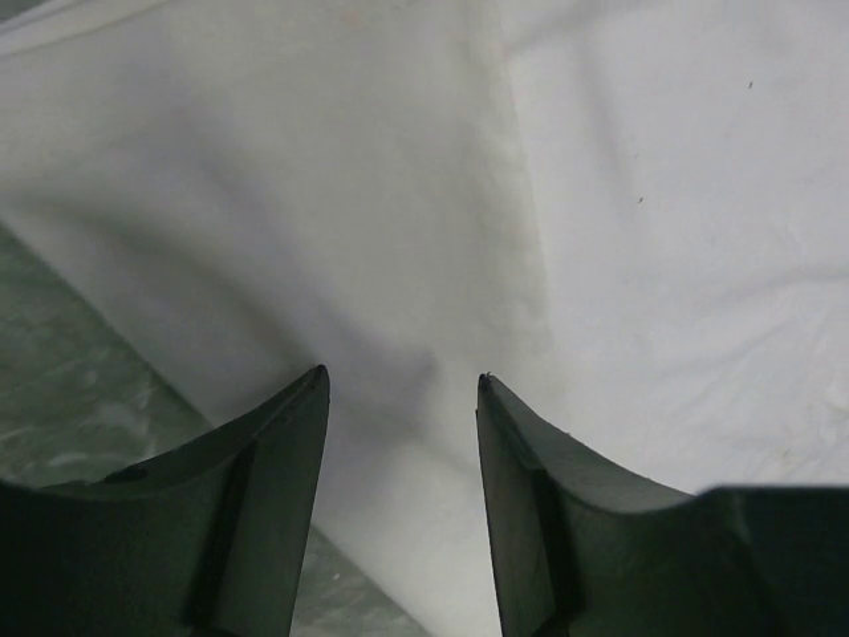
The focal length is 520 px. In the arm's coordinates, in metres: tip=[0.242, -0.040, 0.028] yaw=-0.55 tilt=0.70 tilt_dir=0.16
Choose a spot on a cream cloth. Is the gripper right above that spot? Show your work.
Cream cloth: at (438, 199)
Going straight down, the gripper lands at: (370, 354)
Gap right in the image ≈ 0.024 m
Gap up in the image ≈ 0.047 m
Image right, in the arm's axes = (cos(yaw), sin(yaw)) = (cos(-0.55), sin(-0.55)) = (0.853, -0.523)
Image up, in the arm's axes = (-sin(yaw), cos(yaw)) = (0.523, 0.853)
Move = gap right · image right + gap up · image up = 0.024 · (0.853, -0.523) + 0.047 · (0.523, 0.853) = (0.045, 0.028) m
New position = tip + move = (0.242, -0.040) + (0.045, 0.028) = (0.287, -0.012) m
Distance to move = √(0.045² + 0.028²) = 0.053 m
Lined up (within 0.02 m)? 0.053 ≥ 0.02, so no
